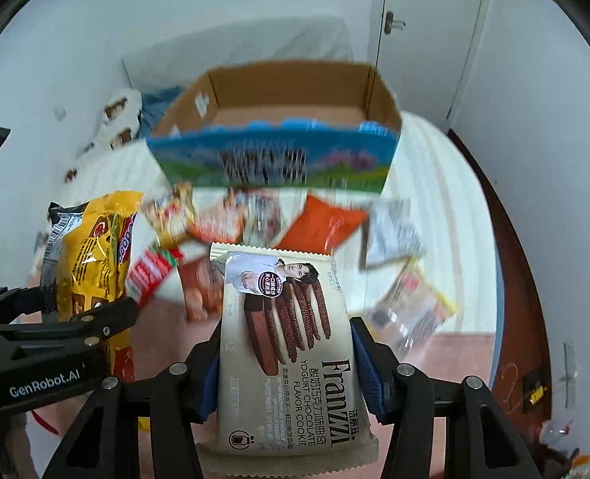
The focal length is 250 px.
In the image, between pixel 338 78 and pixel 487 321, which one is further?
pixel 338 78

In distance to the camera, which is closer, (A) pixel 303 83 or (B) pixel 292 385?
(B) pixel 292 385

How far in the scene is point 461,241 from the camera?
31.3 cm

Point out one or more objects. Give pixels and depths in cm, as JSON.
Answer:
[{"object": "open cardboard box", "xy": [277, 163], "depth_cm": 33.3}, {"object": "cream Franzzi cookie pack", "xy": [289, 346], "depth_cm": 9.1}]

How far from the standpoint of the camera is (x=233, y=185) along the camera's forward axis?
0.374m

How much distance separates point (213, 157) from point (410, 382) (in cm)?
34.2

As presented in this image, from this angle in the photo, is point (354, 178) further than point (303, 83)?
No

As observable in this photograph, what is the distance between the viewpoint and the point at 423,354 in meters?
0.255

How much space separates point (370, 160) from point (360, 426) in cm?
30.8

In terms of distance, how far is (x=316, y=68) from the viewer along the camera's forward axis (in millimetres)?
411

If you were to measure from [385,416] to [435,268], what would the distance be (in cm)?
29.4

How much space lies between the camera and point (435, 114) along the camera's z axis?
4.124 feet

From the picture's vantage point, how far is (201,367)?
2.88 inches

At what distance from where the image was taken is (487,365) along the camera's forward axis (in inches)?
9.34

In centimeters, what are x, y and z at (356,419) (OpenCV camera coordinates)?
(2.3, 6.7, 7.2)

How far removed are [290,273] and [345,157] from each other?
24.0 cm

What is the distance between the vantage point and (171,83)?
123.9cm

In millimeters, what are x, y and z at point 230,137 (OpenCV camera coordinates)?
(-82, -132, 289)
